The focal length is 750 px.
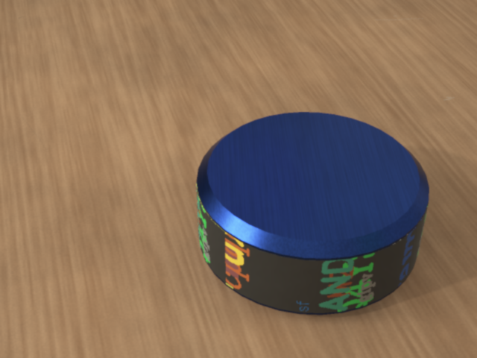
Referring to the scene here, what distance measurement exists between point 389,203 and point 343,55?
0.17m

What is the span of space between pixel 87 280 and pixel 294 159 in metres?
0.09

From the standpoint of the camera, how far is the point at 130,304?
0.27 m

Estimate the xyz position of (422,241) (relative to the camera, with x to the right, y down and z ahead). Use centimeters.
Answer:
(7.2, 2.4, 29.4)

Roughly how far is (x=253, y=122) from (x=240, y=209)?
0.05 m

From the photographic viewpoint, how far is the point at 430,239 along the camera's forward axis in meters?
0.29

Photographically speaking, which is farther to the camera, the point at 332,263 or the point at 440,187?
the point at 440,187

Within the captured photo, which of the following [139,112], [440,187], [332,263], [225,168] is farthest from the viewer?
[139,112]

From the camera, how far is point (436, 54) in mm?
413

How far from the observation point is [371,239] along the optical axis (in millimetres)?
245

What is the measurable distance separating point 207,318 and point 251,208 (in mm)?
42

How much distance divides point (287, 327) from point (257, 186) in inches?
1.97

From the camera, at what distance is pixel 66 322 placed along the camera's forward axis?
0.26 metres

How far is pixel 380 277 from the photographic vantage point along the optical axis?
25.5 cm

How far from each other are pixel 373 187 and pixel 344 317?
4.7cm

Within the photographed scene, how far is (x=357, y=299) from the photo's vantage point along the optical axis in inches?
10.12

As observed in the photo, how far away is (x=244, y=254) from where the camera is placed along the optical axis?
0.25 meters

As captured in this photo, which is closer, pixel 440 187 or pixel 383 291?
pixel 383 291

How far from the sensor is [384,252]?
9.76 inches

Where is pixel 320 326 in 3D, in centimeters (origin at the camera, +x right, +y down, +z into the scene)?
(2.9, 5.1, 26.0)

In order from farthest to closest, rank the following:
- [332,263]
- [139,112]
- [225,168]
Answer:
[139,112] → [225,168] → [332,263]

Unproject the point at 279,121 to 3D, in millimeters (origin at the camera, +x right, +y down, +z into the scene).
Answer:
(16, -23, 298)
